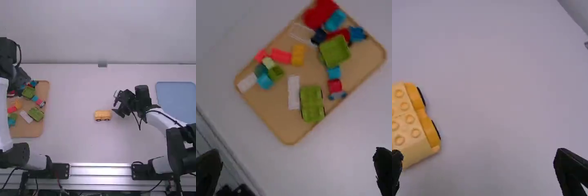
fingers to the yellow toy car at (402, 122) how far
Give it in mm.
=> 106 mm, roughly.
